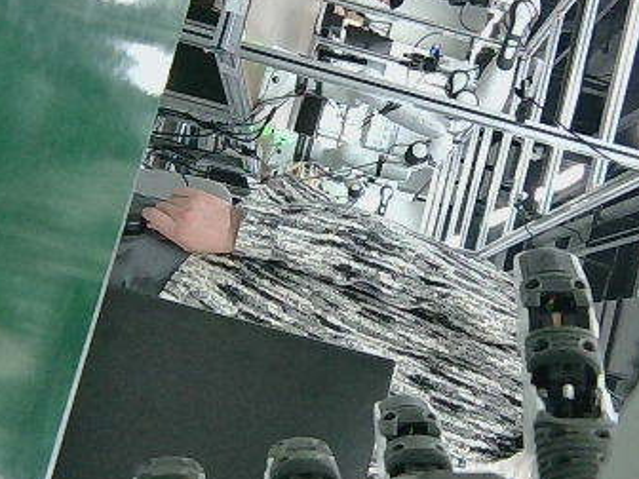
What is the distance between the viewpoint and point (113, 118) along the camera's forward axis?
221 millimetres

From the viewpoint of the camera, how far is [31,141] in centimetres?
16.9

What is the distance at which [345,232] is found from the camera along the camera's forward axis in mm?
1340

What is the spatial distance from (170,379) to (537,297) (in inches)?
19.47

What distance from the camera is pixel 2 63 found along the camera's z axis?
5.79 inches

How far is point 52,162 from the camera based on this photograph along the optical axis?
18.5 centimetres

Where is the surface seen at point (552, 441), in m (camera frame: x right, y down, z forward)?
(0.048, 0.042, 0.179)

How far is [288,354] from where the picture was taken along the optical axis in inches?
25.58

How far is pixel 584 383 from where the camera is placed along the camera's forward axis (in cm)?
18.9

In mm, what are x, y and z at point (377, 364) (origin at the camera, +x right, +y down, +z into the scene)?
(43, 91, 645)

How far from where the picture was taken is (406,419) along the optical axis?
0.727 ft

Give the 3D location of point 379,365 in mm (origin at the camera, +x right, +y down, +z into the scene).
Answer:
(44, 93, 643)

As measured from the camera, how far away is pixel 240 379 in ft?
2.137
